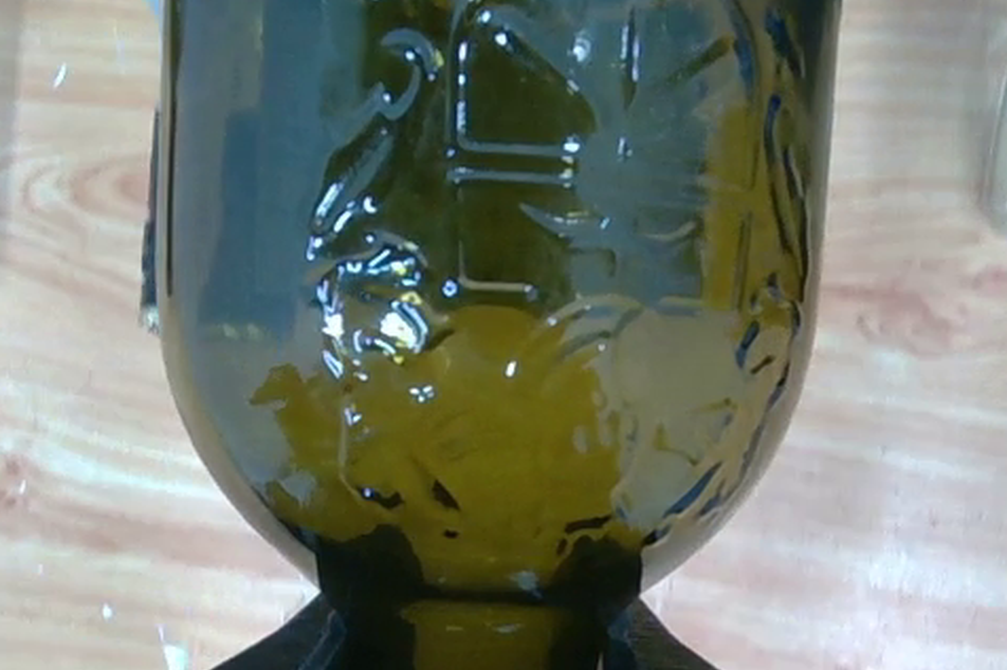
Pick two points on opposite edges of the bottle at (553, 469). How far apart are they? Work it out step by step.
Physical size ≈ 6.8 cm
Opposite edges: (206, 464), (760, 473)
Size in the image = sqrt((760 - 206)^2 + (473 - 464)^2) = 554 px
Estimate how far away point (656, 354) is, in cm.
9.9
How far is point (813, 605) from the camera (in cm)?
25.7
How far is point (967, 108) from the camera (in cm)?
23.7
